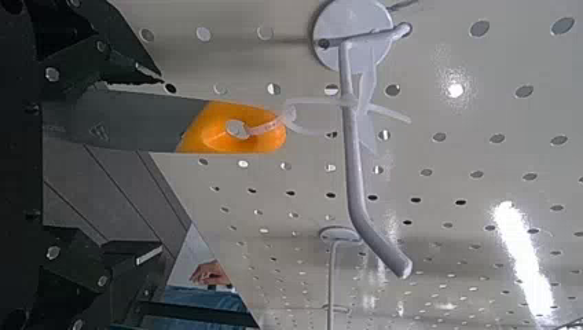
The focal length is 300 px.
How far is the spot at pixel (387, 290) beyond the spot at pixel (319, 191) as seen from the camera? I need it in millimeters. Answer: Depth difference is 120 mm.
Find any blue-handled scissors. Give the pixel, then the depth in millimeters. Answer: I can't tell, because I don't see any blue-handled scissors.
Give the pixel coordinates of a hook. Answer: (355, 165)
